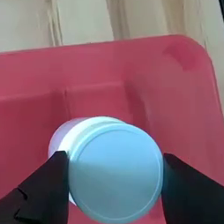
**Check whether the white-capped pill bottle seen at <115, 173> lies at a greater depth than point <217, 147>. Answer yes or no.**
no

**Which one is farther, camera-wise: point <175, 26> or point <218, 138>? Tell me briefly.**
When point <175, 26> and point <218, 138> are compared by camera distance, the farther is point <175, 26>.

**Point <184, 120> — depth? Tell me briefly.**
Point <184, 120> has a depth from the camera of 165 mm.

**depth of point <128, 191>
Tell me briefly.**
The z-distance from the camera to point <128, 191> is 98 mm.

